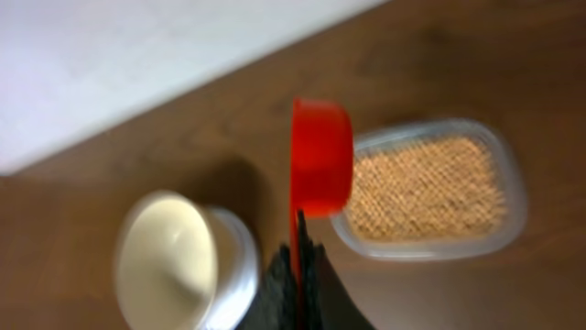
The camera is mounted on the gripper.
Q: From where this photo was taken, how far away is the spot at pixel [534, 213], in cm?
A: 28.5 cm
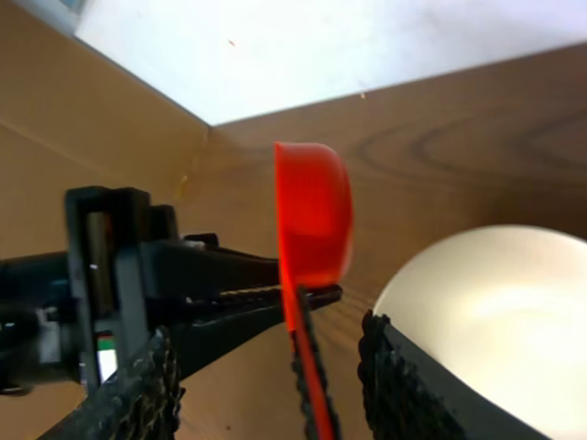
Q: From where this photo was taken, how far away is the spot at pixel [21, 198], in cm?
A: 71.3 cm
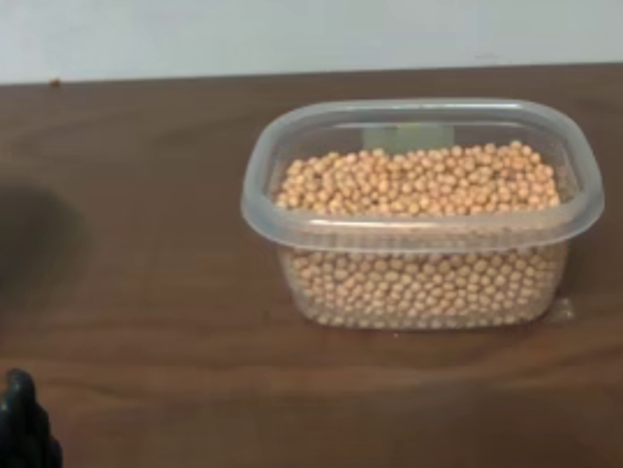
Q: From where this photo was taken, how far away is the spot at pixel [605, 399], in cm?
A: 30.3 cm
